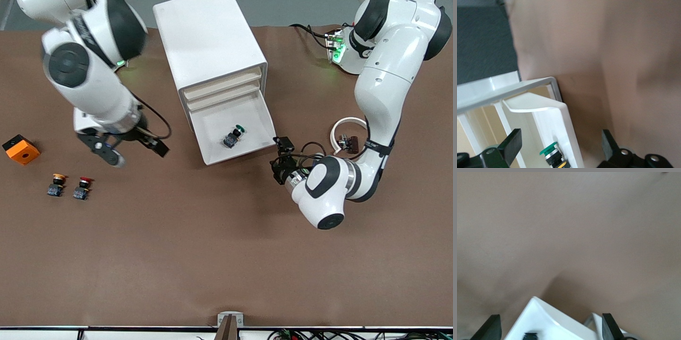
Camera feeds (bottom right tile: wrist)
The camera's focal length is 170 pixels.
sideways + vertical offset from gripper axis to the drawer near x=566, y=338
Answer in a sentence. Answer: In the plane normal to the approach direction, the tool must move to align with the drawer near x=566, y=338 by 2.2 centimeters to the right and 18.6 centimeters down.
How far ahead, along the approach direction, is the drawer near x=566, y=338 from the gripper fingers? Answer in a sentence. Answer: Depth-wise, along the approach, the drawer near x=566, y=338 lies in front of the fingers by 25.2 centimeters.
